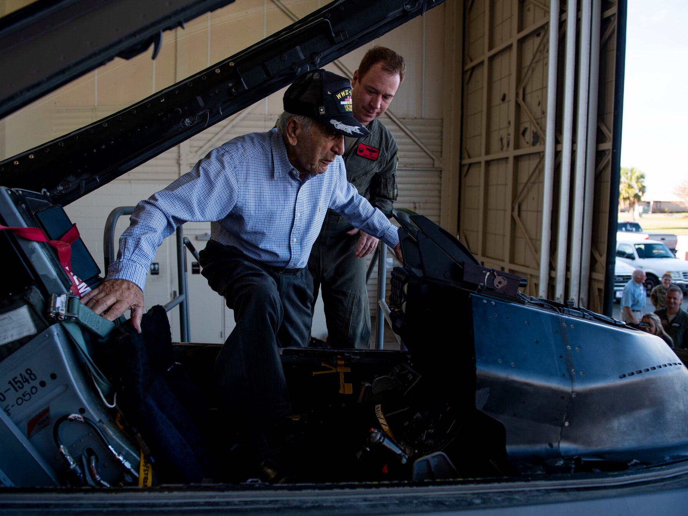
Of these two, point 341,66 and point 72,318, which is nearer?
point 72,318

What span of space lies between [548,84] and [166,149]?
16.9ft

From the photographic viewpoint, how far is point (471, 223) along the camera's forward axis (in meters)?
8.11

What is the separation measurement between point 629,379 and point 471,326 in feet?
1.76

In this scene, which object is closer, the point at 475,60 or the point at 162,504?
the point at 162,504

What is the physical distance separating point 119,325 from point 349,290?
1485 millimetres

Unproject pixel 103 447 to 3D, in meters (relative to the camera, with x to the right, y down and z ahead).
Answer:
(-0.59, 0.46, 1.16)

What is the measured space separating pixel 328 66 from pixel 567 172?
3951 millimetres

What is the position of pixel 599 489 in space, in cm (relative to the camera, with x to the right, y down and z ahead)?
(63, 58, 122)

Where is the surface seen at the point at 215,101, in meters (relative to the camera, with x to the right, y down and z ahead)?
(-0.55, -0.67, 2.05)

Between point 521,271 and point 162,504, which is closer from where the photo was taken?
point 162,504

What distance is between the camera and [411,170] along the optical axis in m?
8.03

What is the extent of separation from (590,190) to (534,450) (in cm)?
513

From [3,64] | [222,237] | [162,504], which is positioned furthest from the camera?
[222,237]

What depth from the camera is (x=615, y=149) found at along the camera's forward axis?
5.37 metres

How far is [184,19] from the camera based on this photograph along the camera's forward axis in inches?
34.6

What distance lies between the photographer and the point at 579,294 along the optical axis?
19.5 feet

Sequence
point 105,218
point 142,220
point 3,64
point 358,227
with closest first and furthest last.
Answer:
point 3,64, point 142,220, point 358,227, point 105,218

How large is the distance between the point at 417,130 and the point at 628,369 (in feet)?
22.5

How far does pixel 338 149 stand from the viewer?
5.89 feet

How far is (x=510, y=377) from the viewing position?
1.41 metres

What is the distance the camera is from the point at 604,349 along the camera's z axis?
152 cm

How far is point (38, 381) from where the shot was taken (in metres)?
1.14
